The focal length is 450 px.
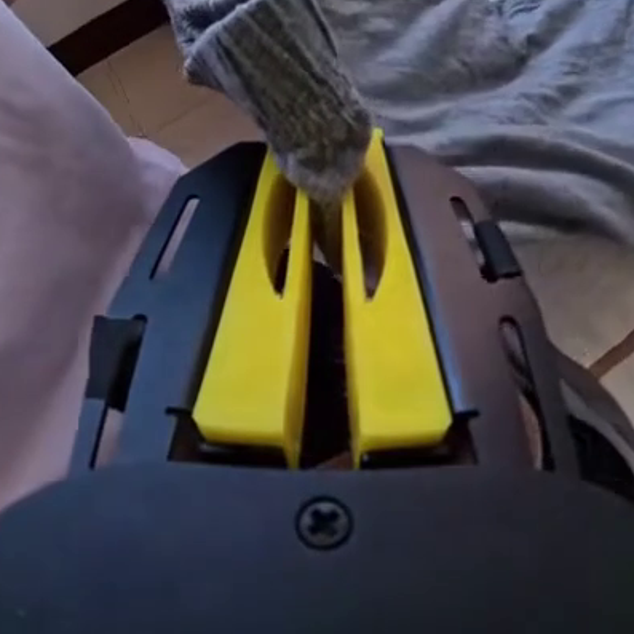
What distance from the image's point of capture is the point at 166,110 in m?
1.191

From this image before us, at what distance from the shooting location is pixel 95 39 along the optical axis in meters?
1.238

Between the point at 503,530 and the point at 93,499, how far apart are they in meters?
0.052

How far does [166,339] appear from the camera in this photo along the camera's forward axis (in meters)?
0.075

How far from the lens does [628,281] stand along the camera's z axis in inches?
11.54

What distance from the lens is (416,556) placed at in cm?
5.1

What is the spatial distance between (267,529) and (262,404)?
0.021 metres

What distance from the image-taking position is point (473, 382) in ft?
0.230

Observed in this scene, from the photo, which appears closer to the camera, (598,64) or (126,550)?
(126,550)

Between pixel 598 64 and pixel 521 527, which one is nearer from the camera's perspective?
pixel 521 527

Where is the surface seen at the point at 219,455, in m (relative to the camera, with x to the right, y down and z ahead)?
(-0.015, 0.022, 0.070)

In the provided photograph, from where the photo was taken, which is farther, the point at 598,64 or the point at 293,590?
the point at 598,64

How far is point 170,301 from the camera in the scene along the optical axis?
0.261 feet

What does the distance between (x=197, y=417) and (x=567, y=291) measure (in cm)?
33.1

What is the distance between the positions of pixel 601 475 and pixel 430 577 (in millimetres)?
395

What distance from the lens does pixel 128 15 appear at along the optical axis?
122.7 centimetres

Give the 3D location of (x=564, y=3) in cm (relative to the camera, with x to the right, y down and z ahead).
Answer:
(23.6, -27.7, 30.5)

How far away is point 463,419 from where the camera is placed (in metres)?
0.068

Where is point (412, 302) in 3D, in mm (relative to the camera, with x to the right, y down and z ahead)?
(17, -2, 79)
